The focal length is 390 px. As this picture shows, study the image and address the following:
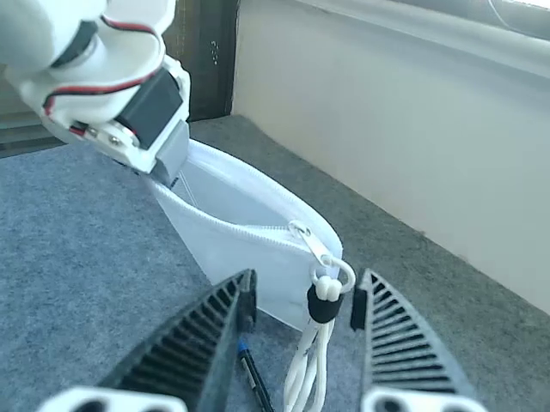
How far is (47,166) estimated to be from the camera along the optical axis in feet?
1.803

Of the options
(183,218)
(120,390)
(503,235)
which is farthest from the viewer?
(503,235)

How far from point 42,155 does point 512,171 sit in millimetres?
633

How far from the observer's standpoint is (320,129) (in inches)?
25.87

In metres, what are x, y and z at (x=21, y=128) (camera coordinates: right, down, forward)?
(-0.407, -0.120, 0.595)

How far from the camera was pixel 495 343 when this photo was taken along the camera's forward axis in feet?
1.338

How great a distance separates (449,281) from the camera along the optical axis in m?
0.480

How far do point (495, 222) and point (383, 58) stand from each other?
26.4 centimetres

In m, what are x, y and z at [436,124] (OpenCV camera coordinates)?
(0.196, -0.107, 0.505)

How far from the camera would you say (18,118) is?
0.592 metres

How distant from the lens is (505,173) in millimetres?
458

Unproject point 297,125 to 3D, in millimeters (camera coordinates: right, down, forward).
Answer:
(21, -146, 697)

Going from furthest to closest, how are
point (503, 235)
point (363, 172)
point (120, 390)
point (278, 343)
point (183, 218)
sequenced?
point (363, 172) → point (503, 235) → point (278, 343) → point (183, 218) → point (120, 390)

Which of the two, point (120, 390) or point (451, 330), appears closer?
point (120, 390)

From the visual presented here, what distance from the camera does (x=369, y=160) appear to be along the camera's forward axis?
0.598 meters

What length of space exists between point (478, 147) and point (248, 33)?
479mm

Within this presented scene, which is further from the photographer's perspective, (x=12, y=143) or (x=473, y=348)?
(x=12, y=143)

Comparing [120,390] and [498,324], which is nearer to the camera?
[120,390]

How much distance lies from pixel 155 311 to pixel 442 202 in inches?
15.09

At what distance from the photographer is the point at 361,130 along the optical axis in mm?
596

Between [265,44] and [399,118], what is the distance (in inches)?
12.21

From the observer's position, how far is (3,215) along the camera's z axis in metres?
0.453

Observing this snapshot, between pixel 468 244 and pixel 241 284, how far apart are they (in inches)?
18.30
